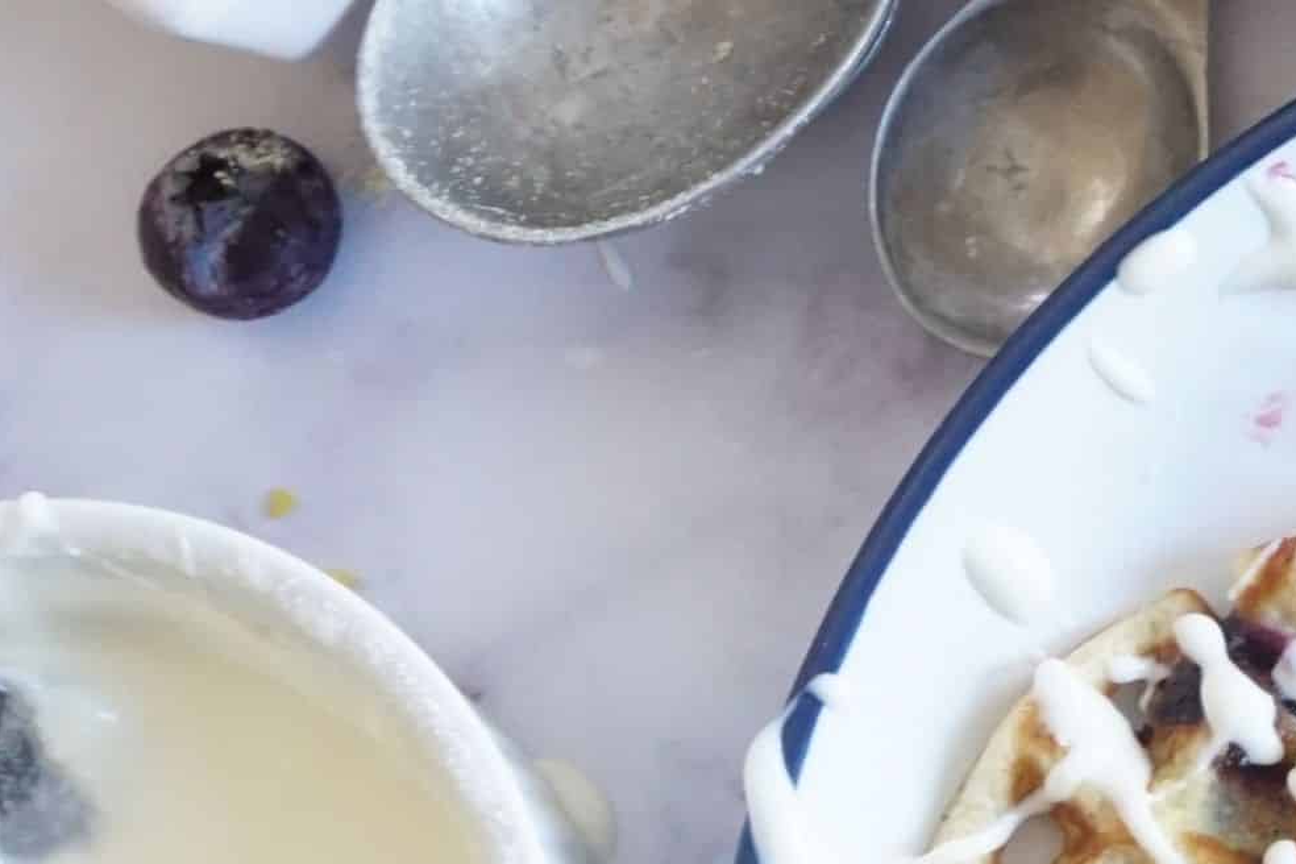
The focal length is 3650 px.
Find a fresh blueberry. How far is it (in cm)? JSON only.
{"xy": [240, 224], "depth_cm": 30.3}
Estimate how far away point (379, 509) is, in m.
0.31
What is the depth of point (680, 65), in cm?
30.2
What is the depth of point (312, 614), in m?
0.28
